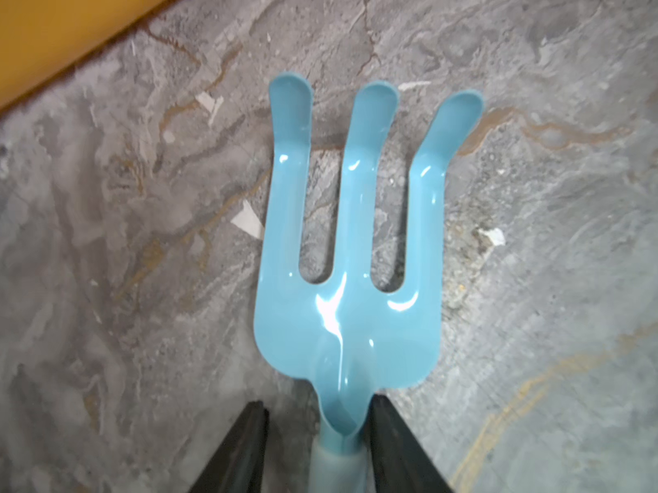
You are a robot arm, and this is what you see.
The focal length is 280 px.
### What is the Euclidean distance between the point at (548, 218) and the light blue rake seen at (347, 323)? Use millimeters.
88 millimeters

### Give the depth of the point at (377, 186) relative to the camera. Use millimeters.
108 millimeters

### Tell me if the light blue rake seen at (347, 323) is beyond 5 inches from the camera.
no

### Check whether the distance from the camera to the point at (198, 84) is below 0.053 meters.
no

